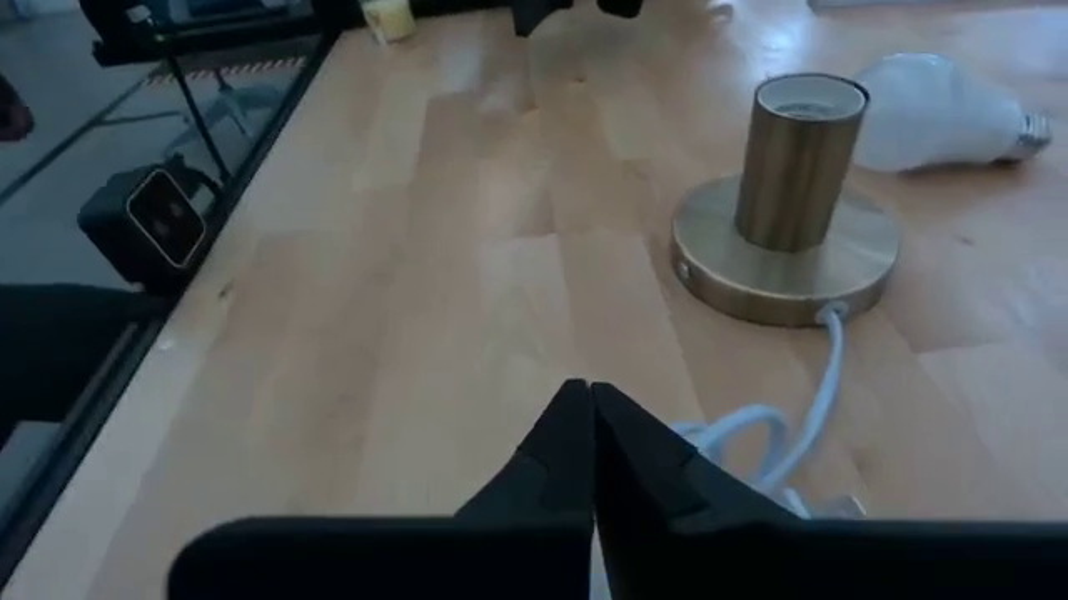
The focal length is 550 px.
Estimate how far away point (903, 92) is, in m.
0.27
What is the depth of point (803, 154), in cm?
20.0
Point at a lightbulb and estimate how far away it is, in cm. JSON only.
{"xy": [943, 119], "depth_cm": 26.4}
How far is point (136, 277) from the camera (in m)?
0.28
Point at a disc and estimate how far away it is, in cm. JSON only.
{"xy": [770, 285], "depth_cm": 21.8}
